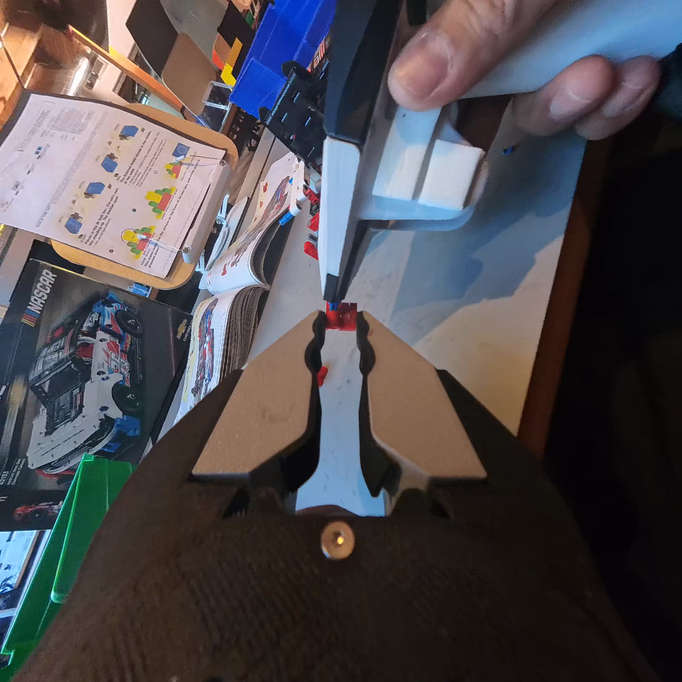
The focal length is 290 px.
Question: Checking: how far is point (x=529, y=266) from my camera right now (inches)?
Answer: 4.8 in

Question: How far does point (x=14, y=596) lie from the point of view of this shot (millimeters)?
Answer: 2950 mm

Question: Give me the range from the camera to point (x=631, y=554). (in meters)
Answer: 0.104 m

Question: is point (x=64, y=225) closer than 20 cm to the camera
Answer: nope

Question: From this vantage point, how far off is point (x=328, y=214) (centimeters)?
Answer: 11.4 cm

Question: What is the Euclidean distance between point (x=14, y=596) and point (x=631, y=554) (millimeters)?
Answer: 5165 mm

